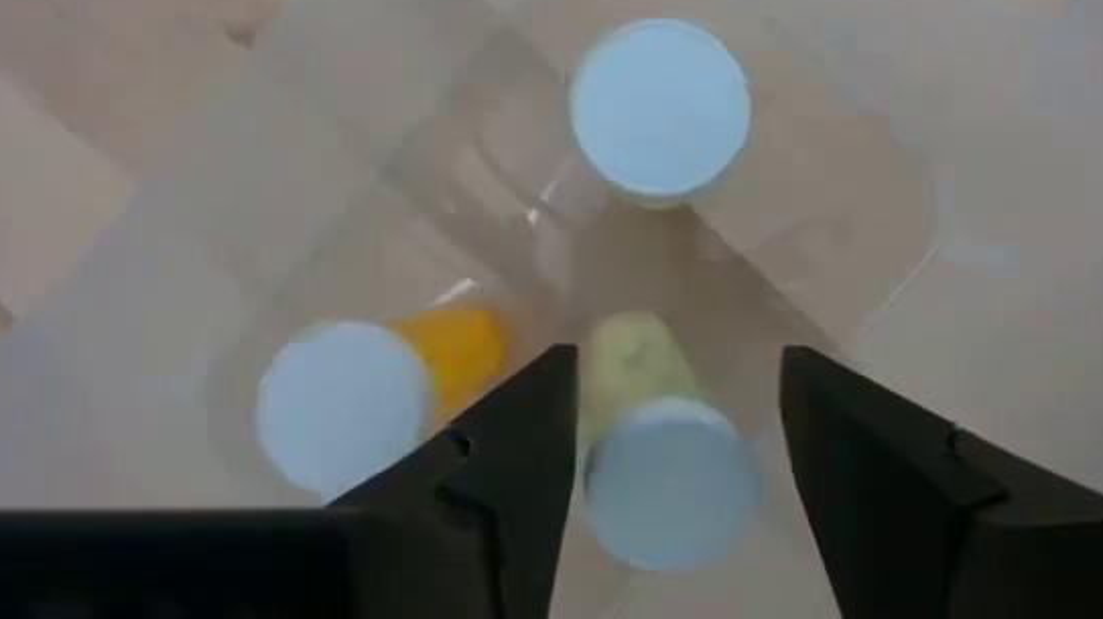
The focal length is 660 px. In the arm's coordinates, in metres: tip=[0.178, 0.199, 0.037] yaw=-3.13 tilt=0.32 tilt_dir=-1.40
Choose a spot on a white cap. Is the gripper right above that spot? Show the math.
White cap: pixel (659, 88)
Where the gripper would land: (688, 368)
Error right in the image ~ -0.004 m
Error up in the image ~ 0.044 m
Image right, in the arm's axes = (cos(yaw), sin(yaw)) = (cos(-3.13), sin(-3.13)) = (-1.000, -0.012)
Image up, in the arm's axes = (-sin(yaw), cos(yaw)) = (0.012, -1.000)
Move = error right * image right + error up * image up = -0.004 * (-1.000, -0.012) + 0.044 * (0.012, -1.000) = (0.005, -0.044) m
New position = tip + move = (0.178, 0.199) + (0.005, -0.044) = (0.183, 0.155) m
Distance to move = sqrt(0.005**2 + (-0.044)**2) = 0.044 m
Lined up (within 0.02 m)? 0.044 >= 0.02, so no
